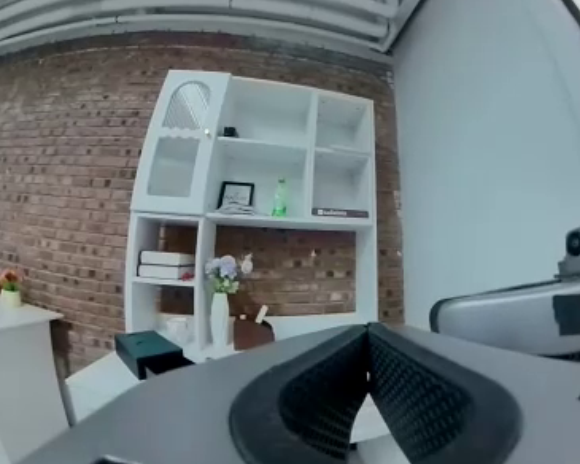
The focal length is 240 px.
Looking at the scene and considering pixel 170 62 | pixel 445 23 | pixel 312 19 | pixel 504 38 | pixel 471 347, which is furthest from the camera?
pixel 170 62

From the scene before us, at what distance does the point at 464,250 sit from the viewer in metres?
0.812

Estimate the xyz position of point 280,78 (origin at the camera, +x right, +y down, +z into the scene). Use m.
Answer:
(-0.104, -0.945, 1.357)

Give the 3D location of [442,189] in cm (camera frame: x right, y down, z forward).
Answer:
(70.2, -19.3, 95.0)

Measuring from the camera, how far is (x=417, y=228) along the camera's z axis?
1163 mm

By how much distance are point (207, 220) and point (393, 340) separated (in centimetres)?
97.8

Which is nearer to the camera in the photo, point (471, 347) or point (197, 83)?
point (471, 347)

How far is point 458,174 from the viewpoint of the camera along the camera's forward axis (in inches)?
33.14

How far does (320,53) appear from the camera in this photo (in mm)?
1409

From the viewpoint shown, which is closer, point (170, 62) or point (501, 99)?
point (501, 99)

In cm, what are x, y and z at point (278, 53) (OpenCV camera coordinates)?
(-13.8, -116.9, 138.2)

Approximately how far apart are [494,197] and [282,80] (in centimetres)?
135.9

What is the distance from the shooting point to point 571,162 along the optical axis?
34.8cm

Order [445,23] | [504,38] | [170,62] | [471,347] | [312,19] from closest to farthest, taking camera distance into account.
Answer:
[471,347]
[504,38]
[445,23]
[312,19]
[170,62]

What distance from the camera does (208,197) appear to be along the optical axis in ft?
3.219

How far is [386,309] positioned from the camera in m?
1.254

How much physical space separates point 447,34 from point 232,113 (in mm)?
1219

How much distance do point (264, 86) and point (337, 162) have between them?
19.92 inches

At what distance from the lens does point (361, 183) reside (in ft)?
3.619

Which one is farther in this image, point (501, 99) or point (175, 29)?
point (175, 29)

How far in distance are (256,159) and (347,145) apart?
50.1cm

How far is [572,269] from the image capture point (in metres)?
0.087

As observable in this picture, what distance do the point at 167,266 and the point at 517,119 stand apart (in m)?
1.403
